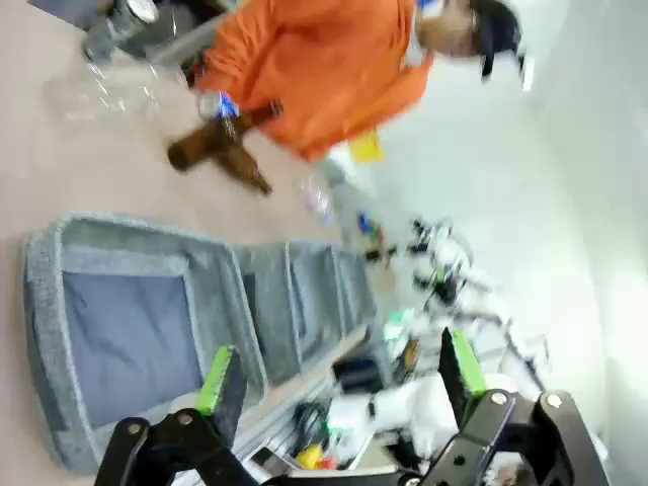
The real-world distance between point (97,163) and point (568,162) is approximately 371 centimetres.
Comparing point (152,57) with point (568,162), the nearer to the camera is point (152,57).
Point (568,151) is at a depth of 284 centimetres.
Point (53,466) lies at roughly 22 centimetres from the camera.
